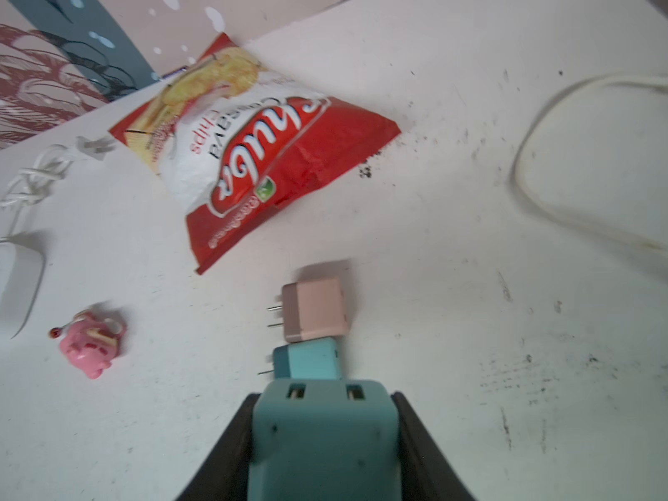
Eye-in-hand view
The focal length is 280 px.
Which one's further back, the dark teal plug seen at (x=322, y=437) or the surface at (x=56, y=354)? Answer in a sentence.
Between the dark teal plug seen at (x=322, y=437) and the surface at (x=56, y=354), the greater distance from the camera belongs to the surface at (x=56, y=354).

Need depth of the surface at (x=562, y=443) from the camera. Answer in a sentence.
The camera is separated from the surface at (x=562, y=443) by 176 millimeters.

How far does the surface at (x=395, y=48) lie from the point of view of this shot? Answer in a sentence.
The surface at (x=395, y=48) appears at a camera distance of 307 millimeters.

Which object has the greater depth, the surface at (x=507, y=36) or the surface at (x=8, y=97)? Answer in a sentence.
Seen from the camera, of the surface at (x=507, y=36) and the surface at (x=8, y=97) the further one is the surface at (x=8, y=97).

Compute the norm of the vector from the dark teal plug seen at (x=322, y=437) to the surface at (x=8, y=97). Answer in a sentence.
The dark teal plug seen at (x=322, y=437) and the surface at (x=8, y=97) sit about 592 millimeters from each other.

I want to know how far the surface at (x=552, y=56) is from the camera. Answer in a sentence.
The distance from the camera to the surface at (x=552, y=56) is 264 millimeters.

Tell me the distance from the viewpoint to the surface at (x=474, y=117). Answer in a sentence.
The camera is separated from the surface at (x=474, y=117) by 260 millimeters.

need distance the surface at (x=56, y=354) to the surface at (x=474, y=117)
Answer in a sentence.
The distance from the surface at (x=56, y=354) to the surface at (x=474, y=117) is 451 millimeters.

